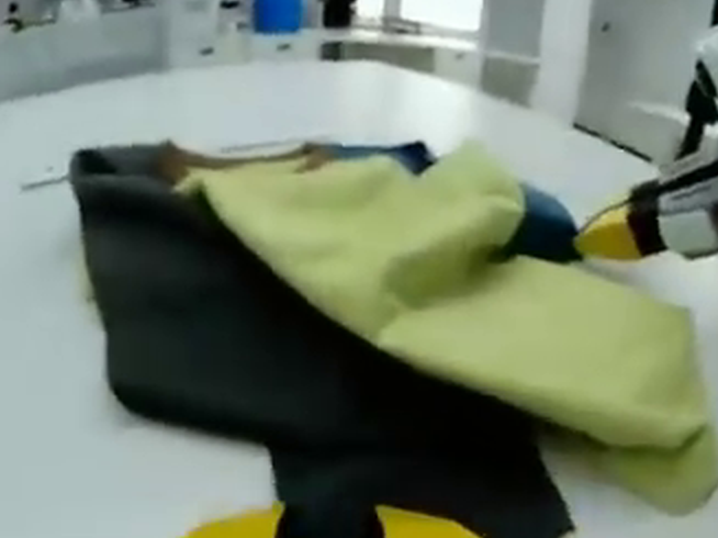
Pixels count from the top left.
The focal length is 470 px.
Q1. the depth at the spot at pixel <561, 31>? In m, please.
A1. 3.414 m

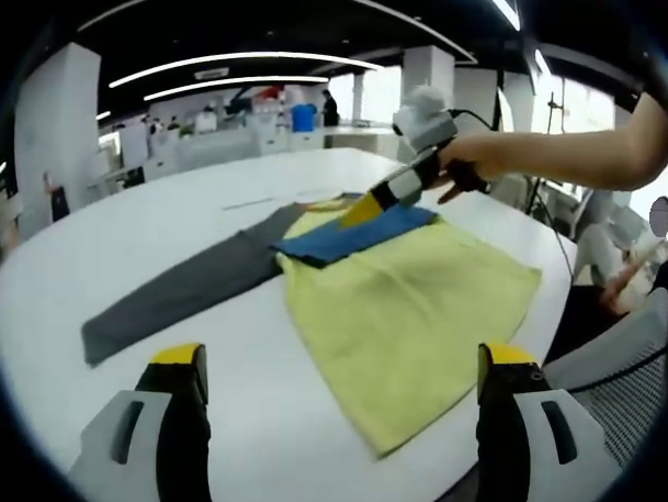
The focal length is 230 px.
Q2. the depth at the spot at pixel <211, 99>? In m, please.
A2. 4.744 m

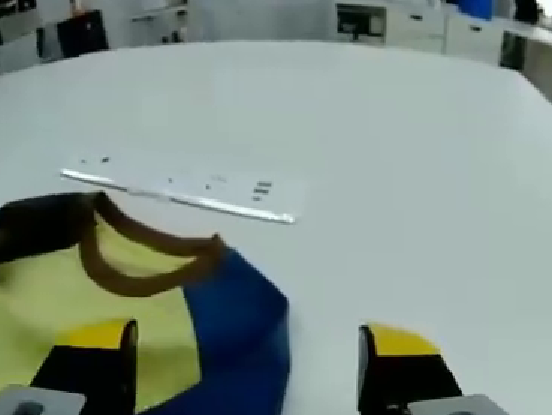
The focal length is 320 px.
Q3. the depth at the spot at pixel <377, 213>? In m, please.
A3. 0.257 m

